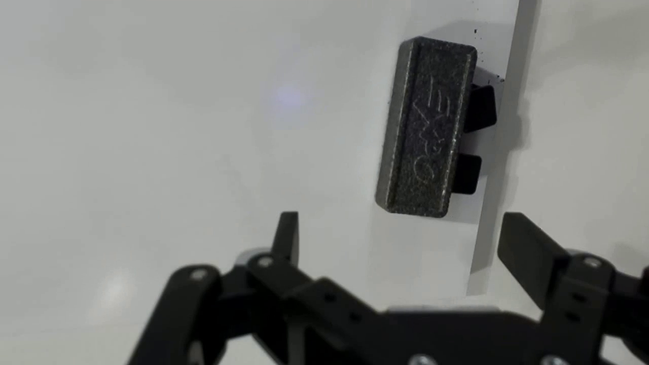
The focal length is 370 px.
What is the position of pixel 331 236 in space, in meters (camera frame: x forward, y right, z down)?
(0.294, 0.003, 0.042)

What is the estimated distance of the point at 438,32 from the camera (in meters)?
0.29

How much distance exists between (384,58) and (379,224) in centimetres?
13.1

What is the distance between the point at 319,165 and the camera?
281mm

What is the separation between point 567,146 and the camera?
35.9cm

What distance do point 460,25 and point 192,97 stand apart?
213 mm

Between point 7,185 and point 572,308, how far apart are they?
0.29 m

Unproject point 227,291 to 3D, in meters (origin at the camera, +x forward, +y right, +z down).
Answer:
(0.110, -0.030, 0.032)

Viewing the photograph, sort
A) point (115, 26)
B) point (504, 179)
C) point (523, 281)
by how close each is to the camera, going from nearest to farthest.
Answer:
point (523, 281), point (115, 26), point (504, 179)

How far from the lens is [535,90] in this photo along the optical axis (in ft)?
1.12

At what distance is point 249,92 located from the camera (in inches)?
10.12

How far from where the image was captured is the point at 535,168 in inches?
14.04

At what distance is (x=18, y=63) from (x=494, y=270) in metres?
0.40

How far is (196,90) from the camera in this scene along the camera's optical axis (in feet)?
0.81

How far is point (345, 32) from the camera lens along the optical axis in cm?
27.0

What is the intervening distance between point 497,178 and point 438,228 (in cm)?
8.0

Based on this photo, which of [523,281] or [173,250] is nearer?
[523,281]

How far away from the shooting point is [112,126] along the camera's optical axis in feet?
0.78

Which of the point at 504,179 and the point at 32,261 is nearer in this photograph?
the point at 32,261

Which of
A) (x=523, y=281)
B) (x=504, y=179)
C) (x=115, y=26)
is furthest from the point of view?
(x=504, y=179)

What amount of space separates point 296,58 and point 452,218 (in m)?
0.19

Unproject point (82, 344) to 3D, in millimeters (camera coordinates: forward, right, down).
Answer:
(262, -172, 113)
